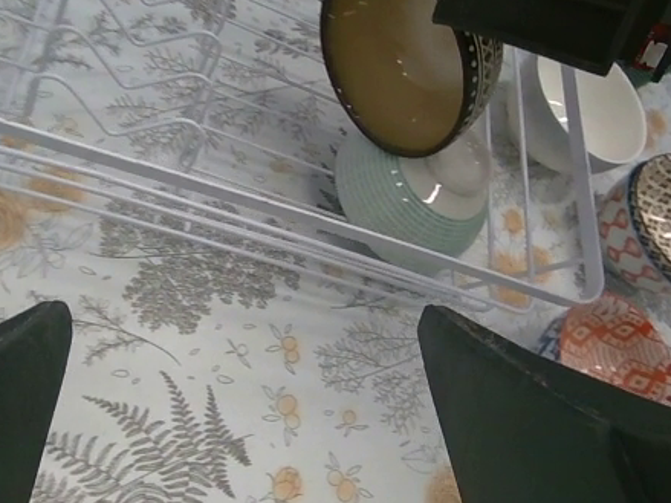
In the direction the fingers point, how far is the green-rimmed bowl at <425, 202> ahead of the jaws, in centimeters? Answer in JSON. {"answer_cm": 16.6}
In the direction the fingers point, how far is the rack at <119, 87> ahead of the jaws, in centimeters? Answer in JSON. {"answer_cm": 23.7}
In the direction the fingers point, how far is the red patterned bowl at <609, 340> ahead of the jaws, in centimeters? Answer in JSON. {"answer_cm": 14.7}
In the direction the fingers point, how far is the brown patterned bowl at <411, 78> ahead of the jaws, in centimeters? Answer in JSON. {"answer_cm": 19.5}
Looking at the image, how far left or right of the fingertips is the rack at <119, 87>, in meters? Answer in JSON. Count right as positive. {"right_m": -0.082}
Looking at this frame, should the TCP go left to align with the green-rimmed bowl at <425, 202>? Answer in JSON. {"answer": false}
